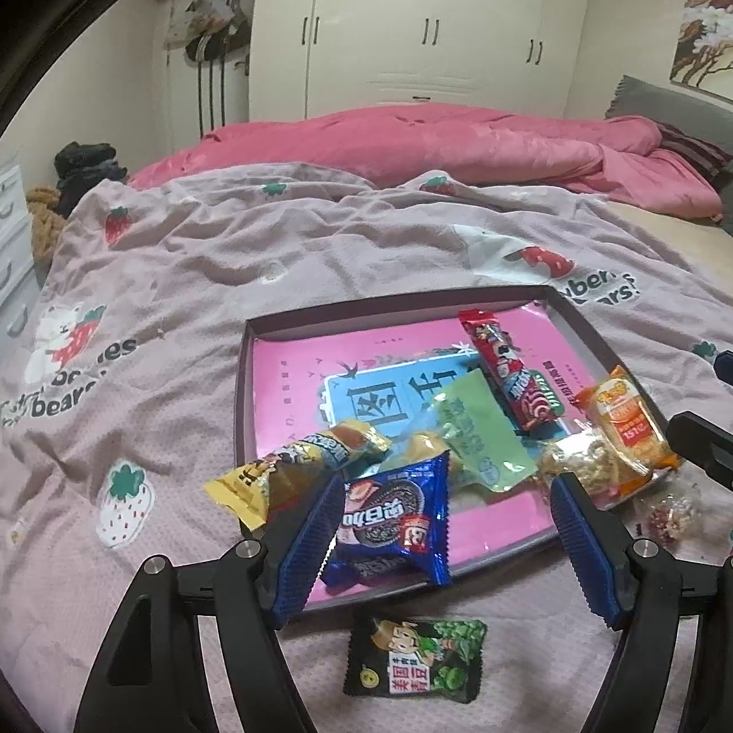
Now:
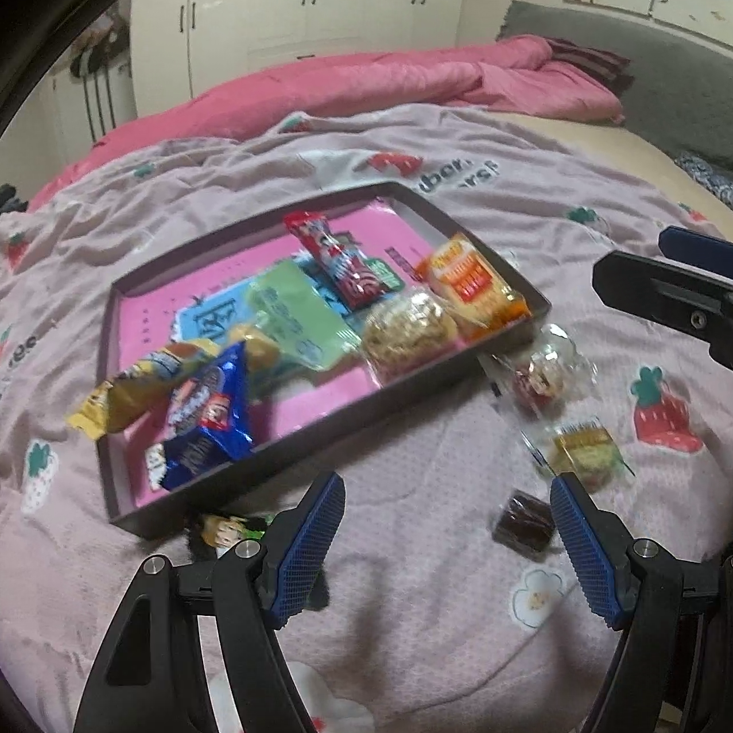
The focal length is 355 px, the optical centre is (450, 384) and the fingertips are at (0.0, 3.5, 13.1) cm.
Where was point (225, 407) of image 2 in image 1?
[425, 530]
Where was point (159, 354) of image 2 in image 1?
[325, 439]
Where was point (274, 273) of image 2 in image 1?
[461, 382]
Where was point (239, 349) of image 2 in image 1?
[435, 466]
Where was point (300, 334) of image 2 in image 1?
[481, 452]
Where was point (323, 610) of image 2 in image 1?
[472, 703]
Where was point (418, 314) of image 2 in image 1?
[593, 456]
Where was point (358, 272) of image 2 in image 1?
[534, 395]
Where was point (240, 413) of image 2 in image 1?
[438, 535]
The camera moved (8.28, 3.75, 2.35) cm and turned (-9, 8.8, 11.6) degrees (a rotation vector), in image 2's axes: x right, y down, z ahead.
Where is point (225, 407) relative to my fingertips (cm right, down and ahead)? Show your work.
Match in image 1: (425, 530)
Lens distortion: too large to triangulate
Estimated depth ≈ 14.5 cm
Right of the camera ≈ -10.8 cm
Down from the camera ≈ 1.1 cm
Offset = (right, down, depth) - fingertips = (-10.8, 1.1, 14.5) - (0.0, 3.5, 13.1) = (-10.8, -2.4, 1.4) cm
If I closed now, would that point be between the fingertips? no
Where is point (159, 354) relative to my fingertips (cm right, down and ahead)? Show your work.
Match in image 1: (325, 439)
Lens distortion: too large to triangulate
Estimated depth ≈ 16.3 cm
Right of the camera ≈ -17.9 cm
Down from the camera ≈ -1.8 cm
Offset = (right, down, depth) - fingertips = (-17.9, -1.8, 16.3) - (0.0, 3.5, 13.1) = (-17.9, -5.3, 3.2) cm
If I closed now, would that point be between the fingertips? no
